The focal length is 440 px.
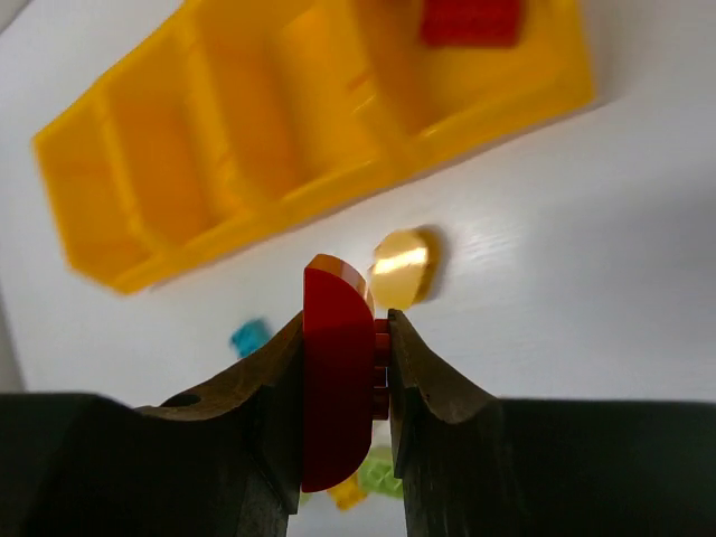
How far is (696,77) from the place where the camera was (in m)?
0.253

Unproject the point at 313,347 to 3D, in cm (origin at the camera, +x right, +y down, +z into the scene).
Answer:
(-1.5, 2.2, 12.0)

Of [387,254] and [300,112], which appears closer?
[387,254]

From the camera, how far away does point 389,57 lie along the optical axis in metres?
0.285

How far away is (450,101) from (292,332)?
253 millimetres

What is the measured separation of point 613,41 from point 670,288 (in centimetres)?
15.7

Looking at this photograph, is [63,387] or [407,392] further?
[63,387]

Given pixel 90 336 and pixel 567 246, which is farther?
pixel 90 336

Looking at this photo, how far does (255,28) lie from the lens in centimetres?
36.5

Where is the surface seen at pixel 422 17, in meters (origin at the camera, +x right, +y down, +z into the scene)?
(0.038, -0.173, 0.303)

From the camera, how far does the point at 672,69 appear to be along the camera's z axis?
0.257 meters

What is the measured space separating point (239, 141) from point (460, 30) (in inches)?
6.83

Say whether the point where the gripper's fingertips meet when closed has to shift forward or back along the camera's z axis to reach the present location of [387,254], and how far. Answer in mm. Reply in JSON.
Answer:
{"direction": "forward", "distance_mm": 174}

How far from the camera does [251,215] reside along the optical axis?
358 millimetres

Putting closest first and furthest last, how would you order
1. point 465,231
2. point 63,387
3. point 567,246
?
point 567,246 < point 465,231 < point 63,387

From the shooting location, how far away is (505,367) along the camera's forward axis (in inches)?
12.76

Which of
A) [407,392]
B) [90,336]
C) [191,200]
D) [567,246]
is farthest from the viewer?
[90,336]

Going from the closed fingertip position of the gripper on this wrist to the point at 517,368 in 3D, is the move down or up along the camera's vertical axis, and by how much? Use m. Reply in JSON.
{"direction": "down", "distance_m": 0.056}

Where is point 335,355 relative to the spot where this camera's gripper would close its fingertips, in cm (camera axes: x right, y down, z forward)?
(-0.3, 0.5, -2.9)

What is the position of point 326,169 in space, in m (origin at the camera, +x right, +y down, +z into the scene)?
(-0.035, -0.081, 0.370)

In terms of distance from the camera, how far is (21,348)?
65.6 centimetres

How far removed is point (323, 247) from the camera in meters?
0.385

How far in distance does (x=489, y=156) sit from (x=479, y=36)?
79 millimetres

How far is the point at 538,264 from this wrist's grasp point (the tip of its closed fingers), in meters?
0.201

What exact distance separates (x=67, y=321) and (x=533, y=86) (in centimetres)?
63.0

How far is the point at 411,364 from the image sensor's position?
95 mm

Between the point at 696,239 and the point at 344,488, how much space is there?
0.329 metres
